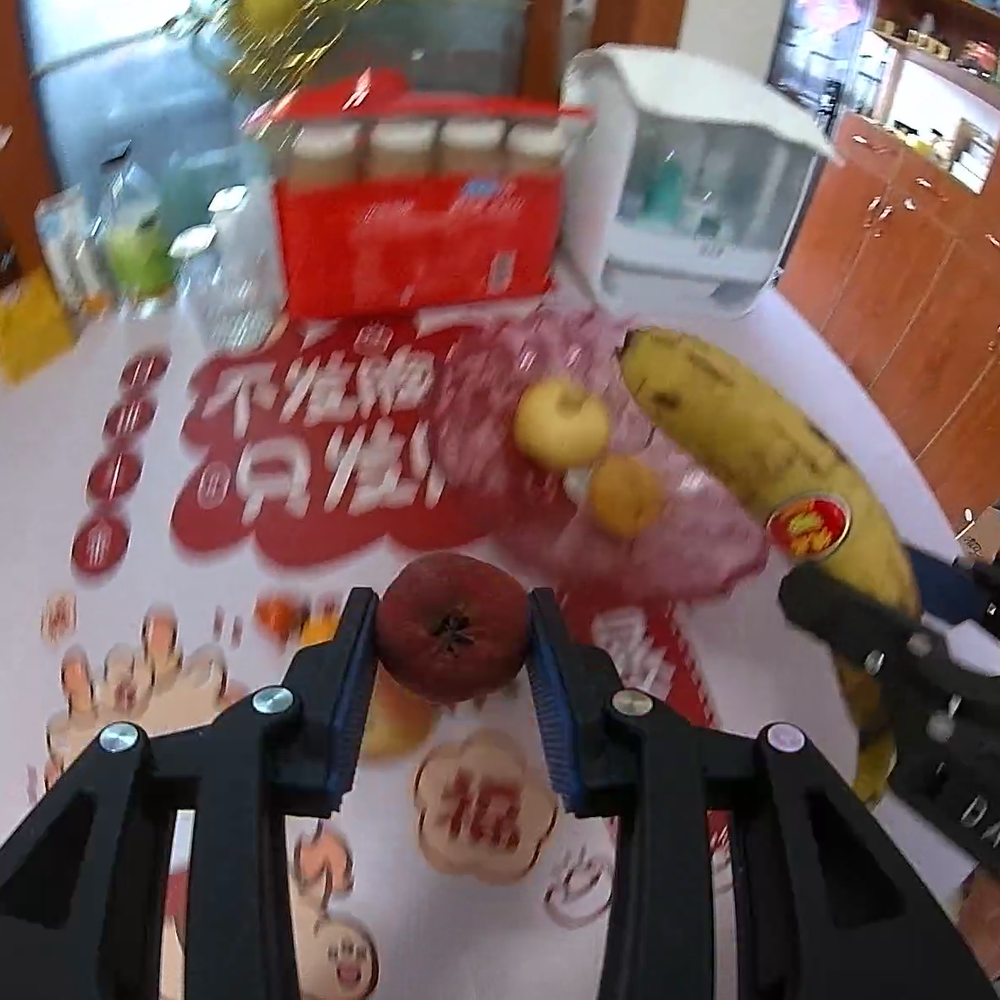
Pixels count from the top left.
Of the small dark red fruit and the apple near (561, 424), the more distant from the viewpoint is the apple.
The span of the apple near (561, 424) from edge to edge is seven centimetres.
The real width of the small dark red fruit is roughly three centimetres.
